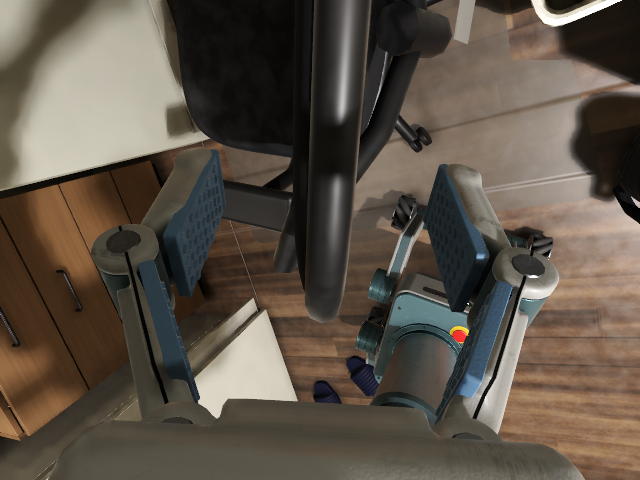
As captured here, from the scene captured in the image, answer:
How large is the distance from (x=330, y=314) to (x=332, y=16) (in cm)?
16.2

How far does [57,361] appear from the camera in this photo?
1243mm

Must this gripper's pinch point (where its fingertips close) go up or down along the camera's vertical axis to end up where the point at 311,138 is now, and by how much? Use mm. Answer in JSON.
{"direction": "up", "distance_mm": 35}

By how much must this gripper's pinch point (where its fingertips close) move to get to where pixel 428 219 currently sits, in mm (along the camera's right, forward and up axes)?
(37, 8, -6)

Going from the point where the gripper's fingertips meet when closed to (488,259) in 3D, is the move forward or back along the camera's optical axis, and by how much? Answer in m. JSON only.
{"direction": "back", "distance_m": 0.033}

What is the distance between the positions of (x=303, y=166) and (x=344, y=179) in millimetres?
26

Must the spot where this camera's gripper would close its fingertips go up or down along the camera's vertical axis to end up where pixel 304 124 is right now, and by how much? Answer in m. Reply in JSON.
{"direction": "up", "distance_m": 0.043}

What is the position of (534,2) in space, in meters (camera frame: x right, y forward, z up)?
(0.417, 0.782, 0.462)

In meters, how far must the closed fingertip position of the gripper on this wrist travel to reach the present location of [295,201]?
0.094

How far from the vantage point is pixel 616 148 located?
3.377ft

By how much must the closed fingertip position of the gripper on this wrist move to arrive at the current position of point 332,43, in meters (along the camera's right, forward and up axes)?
(0.003, 0.030, 0.067)

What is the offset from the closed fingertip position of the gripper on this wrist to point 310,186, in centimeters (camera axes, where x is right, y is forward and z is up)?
(-0.7, 6.4, 1.3)

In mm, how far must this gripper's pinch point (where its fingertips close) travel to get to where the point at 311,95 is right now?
71

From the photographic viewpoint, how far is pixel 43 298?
1.229 meters

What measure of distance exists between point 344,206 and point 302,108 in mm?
52

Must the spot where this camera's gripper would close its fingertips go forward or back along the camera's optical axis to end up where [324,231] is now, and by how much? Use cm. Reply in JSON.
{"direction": "forward", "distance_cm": 6.7}

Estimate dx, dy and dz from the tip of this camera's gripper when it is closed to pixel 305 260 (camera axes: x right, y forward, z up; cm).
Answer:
(-1.1, 9.7, -2.5)

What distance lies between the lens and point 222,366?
1477 millimetres

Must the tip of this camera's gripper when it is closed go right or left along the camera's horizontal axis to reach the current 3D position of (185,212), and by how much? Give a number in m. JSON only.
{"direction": "left", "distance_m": 0.038}

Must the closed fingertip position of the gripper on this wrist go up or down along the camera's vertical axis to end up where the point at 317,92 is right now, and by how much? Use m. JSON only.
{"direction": "up", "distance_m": 0.051}
